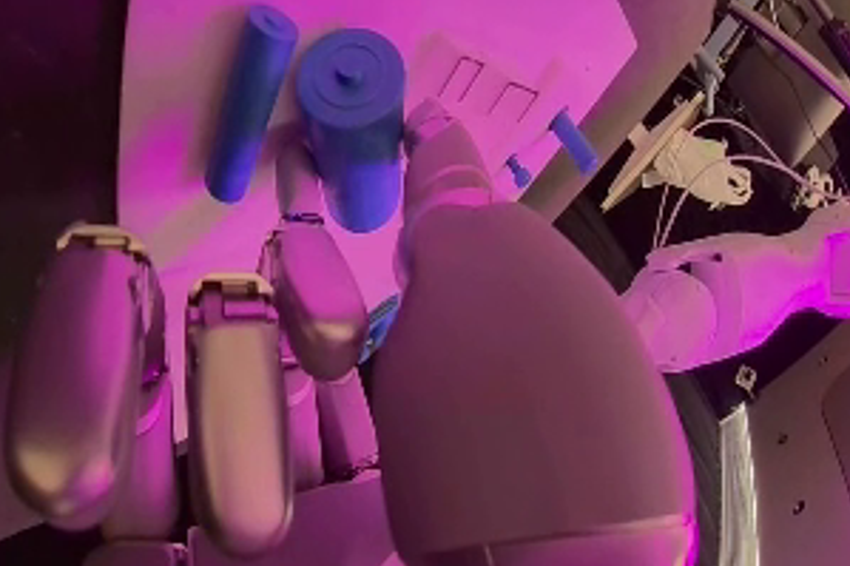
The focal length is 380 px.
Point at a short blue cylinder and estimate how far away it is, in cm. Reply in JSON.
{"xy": [262, 58], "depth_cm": 8.7}
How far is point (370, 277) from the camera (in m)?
0.28
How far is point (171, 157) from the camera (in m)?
0.11
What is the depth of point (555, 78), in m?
0.23
